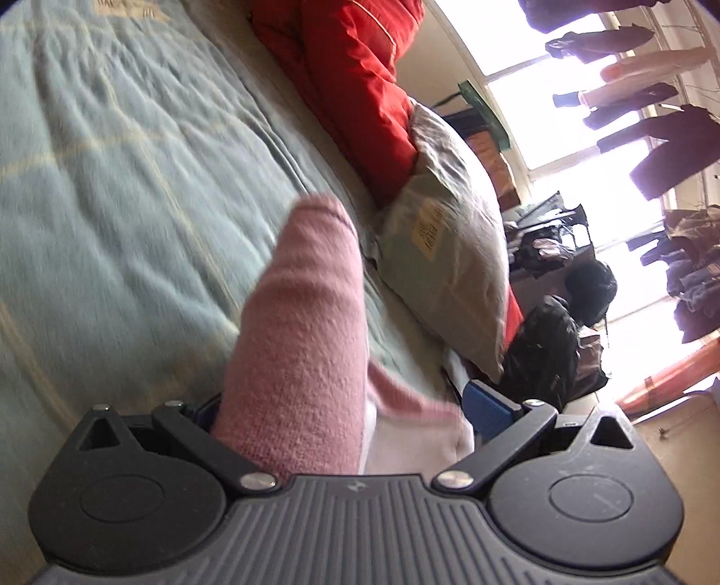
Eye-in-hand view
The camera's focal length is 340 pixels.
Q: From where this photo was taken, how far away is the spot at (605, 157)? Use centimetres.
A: 187.5 centimetres
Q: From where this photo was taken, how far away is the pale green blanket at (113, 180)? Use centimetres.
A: 16.9 centimetres
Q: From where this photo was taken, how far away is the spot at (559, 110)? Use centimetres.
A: 180.7 centimetres
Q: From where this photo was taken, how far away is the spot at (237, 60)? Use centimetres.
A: 37.0 centimetres
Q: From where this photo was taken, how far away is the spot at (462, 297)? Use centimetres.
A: 60.7 centimetres
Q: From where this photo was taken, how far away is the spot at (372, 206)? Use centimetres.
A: 61.0 centimetres
